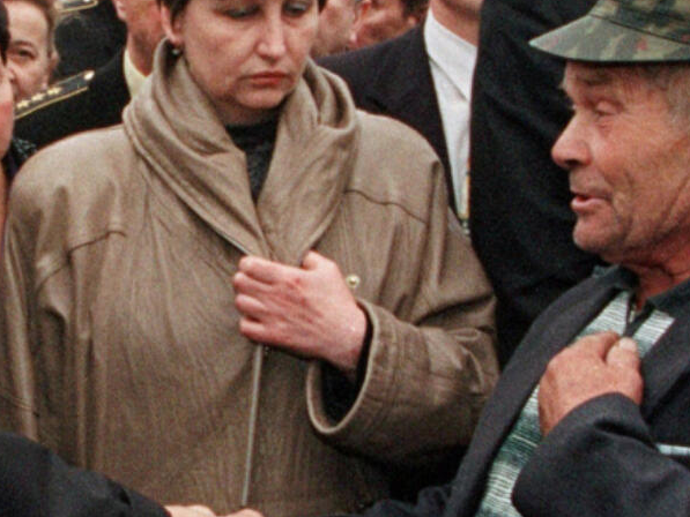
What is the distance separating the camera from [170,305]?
321cm

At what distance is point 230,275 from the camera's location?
3.25 meters

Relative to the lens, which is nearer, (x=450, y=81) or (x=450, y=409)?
(x=450, y=409)

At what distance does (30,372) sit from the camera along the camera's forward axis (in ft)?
10.6

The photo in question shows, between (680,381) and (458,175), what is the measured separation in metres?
1.81

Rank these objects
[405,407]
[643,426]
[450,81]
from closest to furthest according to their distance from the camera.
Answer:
[643,426] → [405,407] → [450,81]

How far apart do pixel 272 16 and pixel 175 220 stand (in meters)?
0.46

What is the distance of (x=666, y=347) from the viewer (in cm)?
249

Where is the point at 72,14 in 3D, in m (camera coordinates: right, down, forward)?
(-1.11, -1.00, 6.82)

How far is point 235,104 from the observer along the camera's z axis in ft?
11.1

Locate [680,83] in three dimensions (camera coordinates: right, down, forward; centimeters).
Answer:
(49, -26, 250)

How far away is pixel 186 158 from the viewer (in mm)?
3259

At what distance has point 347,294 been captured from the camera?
10.3 ft

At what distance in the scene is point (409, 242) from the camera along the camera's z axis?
3354 mm

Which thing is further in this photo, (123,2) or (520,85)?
(123,2)

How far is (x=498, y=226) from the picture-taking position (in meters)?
3.31

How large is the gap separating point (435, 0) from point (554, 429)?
94.7 inches

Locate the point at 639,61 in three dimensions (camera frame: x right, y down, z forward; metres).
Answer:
(0.43, -0.29, 2.49)

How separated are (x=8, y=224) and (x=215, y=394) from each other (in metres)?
0.55

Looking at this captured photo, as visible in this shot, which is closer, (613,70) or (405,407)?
(613,70)

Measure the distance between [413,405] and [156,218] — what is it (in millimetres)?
639

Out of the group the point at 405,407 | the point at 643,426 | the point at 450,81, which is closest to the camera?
the point at 643,426

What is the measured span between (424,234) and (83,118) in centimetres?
167
